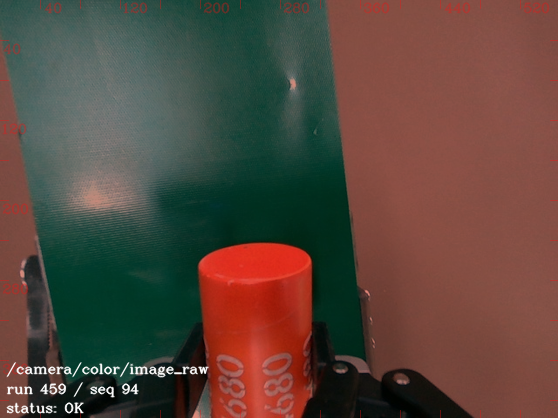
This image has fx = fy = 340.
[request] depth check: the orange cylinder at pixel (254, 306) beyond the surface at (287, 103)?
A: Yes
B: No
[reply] B
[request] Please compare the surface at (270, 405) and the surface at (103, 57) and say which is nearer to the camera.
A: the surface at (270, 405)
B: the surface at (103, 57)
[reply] A
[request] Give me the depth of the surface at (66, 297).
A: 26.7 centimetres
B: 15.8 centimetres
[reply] B
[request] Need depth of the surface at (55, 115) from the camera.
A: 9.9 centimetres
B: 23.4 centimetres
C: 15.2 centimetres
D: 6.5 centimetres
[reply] C
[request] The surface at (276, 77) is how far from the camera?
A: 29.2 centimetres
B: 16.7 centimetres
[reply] B
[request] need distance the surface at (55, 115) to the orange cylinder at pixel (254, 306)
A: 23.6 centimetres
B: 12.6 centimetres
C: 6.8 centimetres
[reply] B
